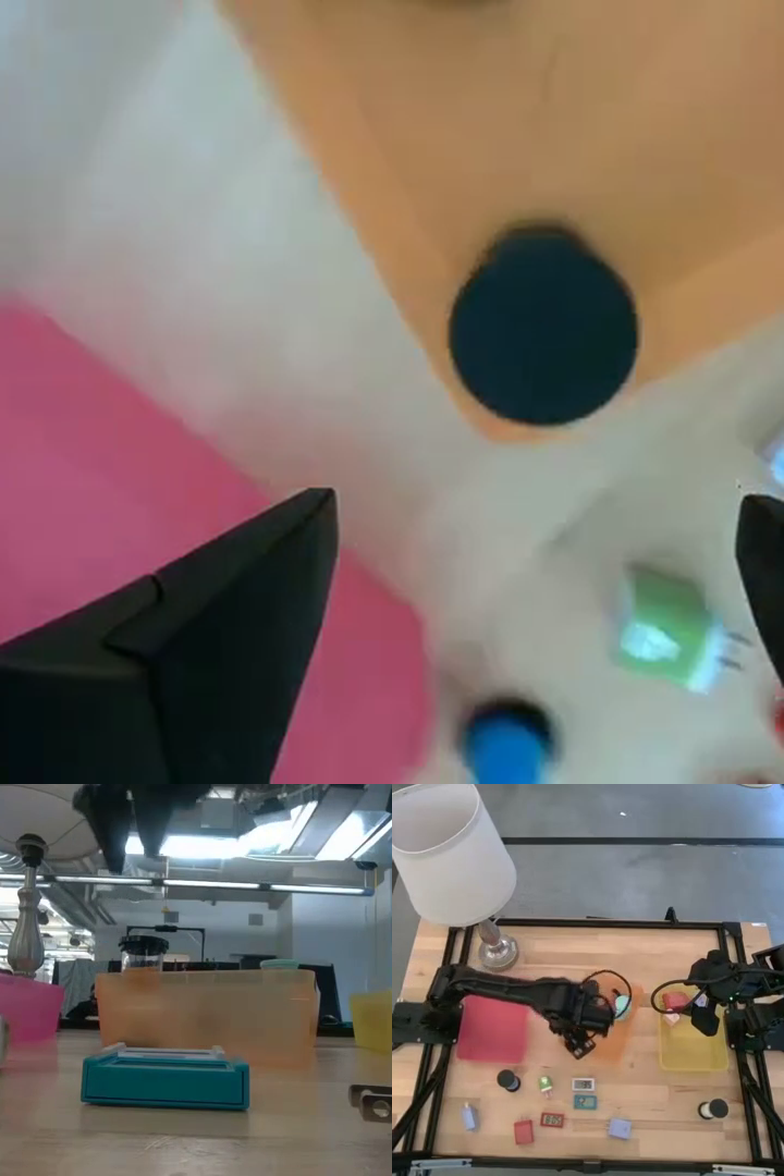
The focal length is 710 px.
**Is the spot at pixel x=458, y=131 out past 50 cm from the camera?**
no

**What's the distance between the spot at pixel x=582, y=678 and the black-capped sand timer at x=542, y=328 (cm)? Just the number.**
20.1

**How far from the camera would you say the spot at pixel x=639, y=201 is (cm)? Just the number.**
24.7

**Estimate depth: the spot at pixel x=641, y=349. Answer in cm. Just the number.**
26.0

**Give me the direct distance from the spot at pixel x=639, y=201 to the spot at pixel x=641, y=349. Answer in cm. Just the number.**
5.5

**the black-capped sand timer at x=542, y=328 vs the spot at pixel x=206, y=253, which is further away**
spot at pixel x=206, y=253

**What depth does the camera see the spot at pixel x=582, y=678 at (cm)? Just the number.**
30.2

